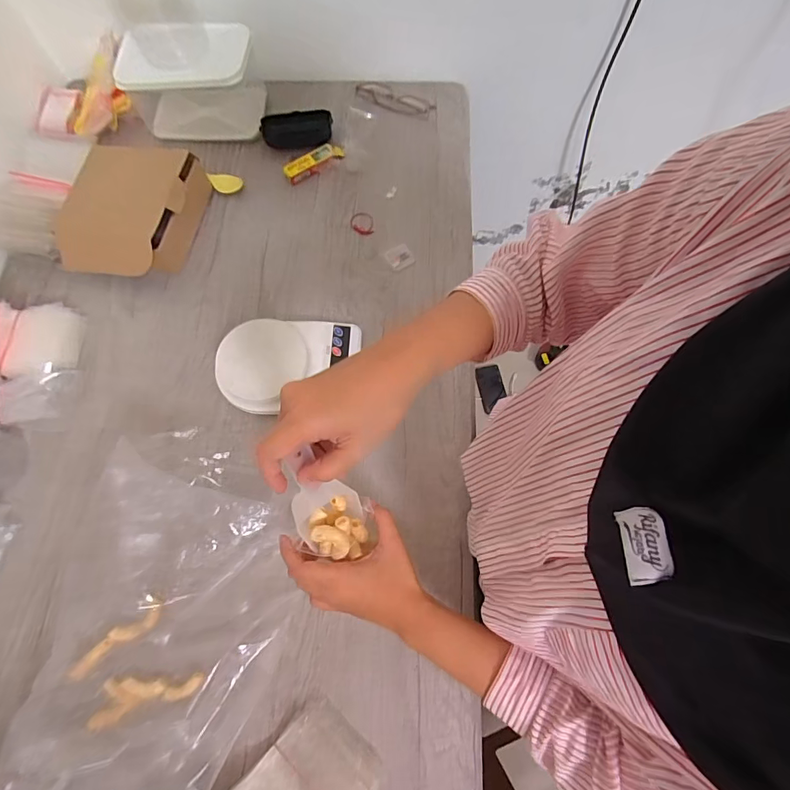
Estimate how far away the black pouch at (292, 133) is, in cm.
67.0
